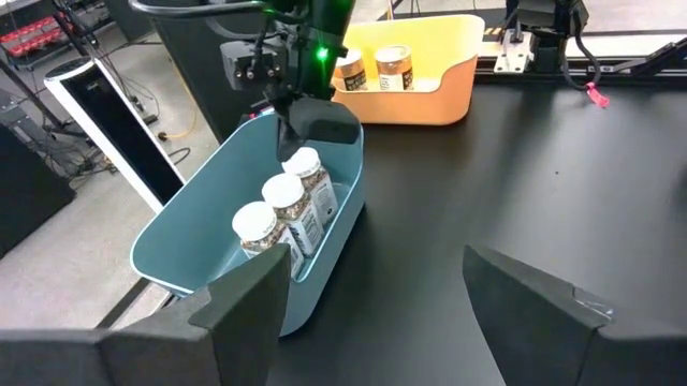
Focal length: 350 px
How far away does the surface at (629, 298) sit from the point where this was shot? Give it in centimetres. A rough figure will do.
34 cm.
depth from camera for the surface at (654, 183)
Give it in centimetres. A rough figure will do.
42 cm.
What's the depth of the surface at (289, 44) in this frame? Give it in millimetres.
330 mm.
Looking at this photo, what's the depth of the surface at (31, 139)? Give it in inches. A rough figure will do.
92 in.
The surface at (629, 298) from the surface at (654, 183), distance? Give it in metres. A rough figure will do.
0.18 m.
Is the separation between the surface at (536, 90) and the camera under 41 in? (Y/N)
Y.
